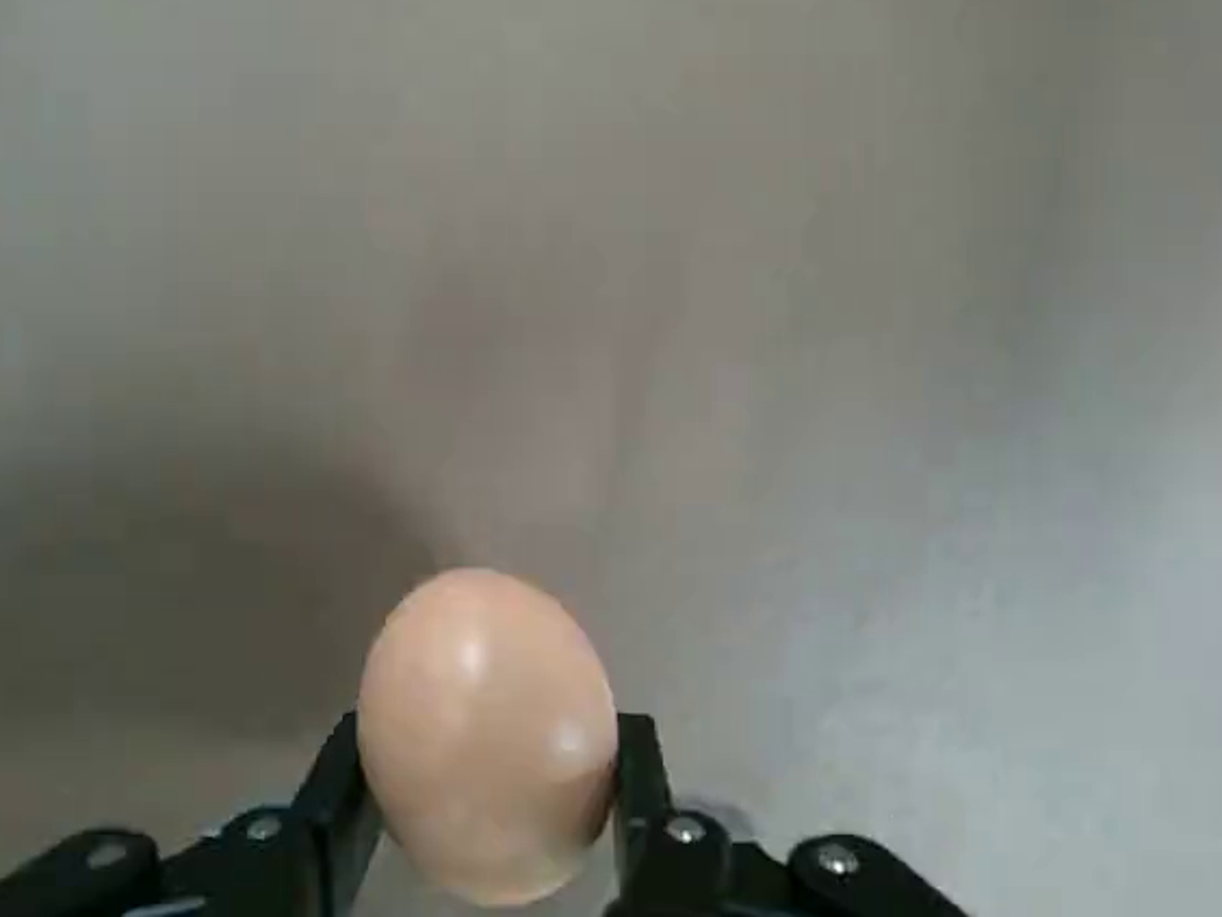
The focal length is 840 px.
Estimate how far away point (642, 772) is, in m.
0.125
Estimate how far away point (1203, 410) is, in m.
0.201
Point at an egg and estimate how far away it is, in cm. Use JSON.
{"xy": [486, 699], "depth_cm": 12.4}
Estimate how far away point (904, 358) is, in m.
0.182
